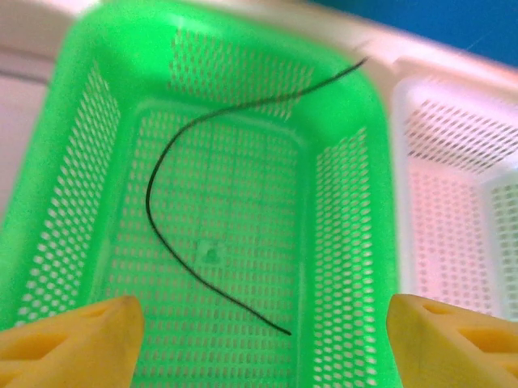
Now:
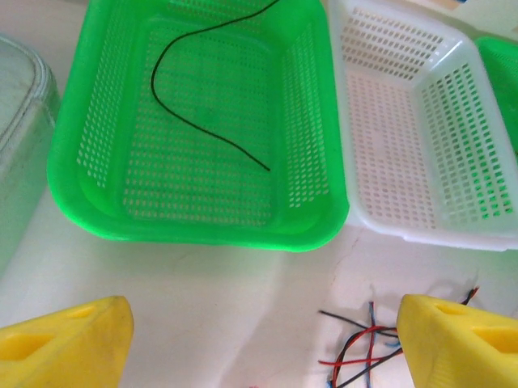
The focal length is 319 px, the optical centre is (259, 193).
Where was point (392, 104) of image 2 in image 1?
[454, 209]
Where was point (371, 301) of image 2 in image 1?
out of view
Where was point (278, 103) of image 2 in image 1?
[309, 224]
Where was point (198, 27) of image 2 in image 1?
[208, 111]
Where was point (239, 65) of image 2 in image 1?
[260, 166]
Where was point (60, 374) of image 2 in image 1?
on the gripper
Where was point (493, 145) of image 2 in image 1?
out of view
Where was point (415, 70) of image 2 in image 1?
[488, 165]
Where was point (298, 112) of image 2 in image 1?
[336, 258]
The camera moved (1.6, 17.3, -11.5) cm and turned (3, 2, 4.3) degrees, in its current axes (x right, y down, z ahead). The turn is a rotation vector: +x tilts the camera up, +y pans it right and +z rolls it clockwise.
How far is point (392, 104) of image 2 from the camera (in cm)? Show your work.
In image 1: (454, 209)
Lens distortion: small
Without the rotation = (454, 209) rotated by (-3, -2, -4.3) degrees = (441, 211)
Parallax in y = 211 - 104 = 107 px
Pixels from centre = 211 - 193 = 18 px
Depth = (focal length * move down - pixels from centre * move ahead) / parallax = (319 * 17.3 - 18 * (-11.5)) / 107 = (5518.7 - (-207)) / 107 = 5725.7 / 107 = 53.5 cm
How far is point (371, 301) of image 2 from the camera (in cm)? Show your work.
In image 1: out of view, so can't triangulate
Depth ≈ 39.1 cm
